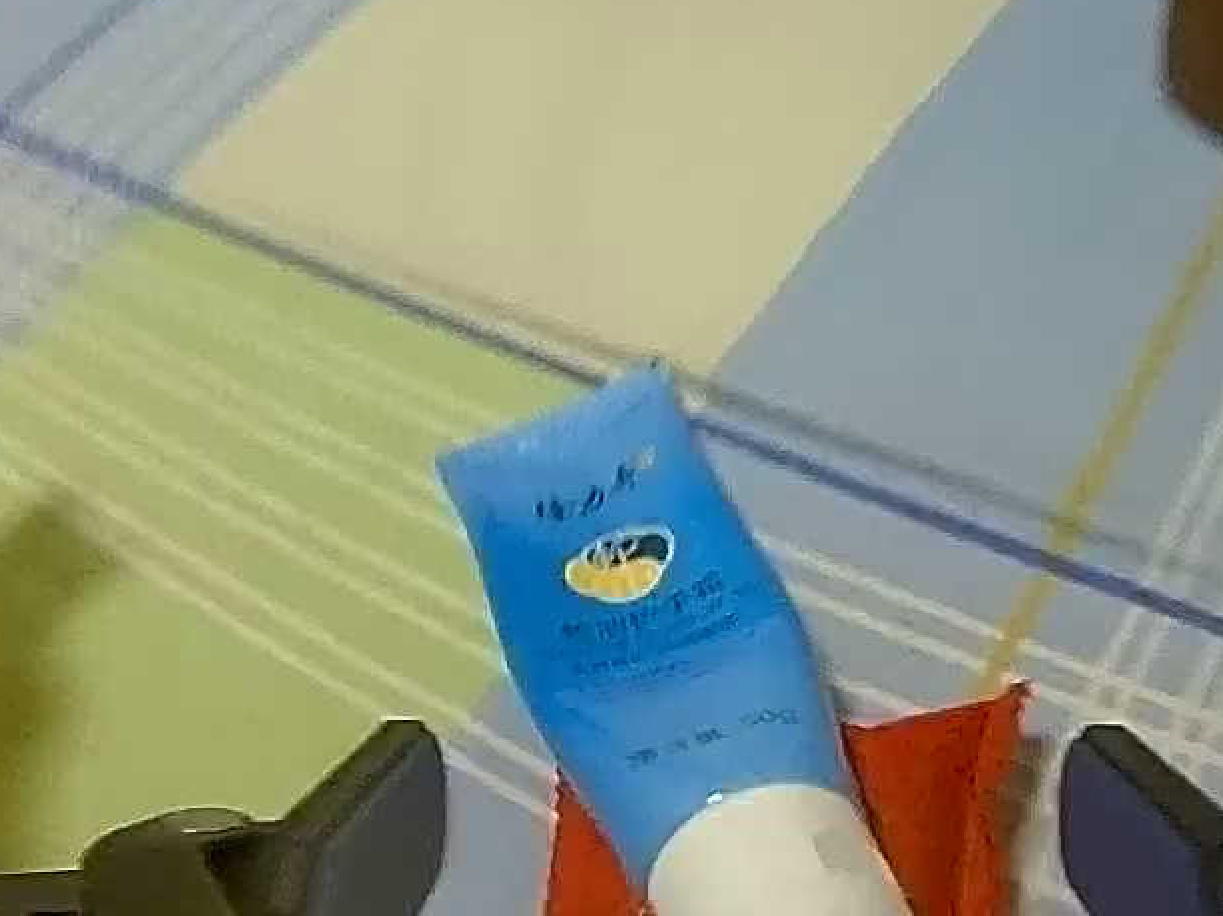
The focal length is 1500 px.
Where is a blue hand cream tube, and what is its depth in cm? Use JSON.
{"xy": [649, 633], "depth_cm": 21.6}
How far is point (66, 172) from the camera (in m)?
0.335
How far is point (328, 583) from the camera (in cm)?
25.3
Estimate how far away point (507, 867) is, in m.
0.217
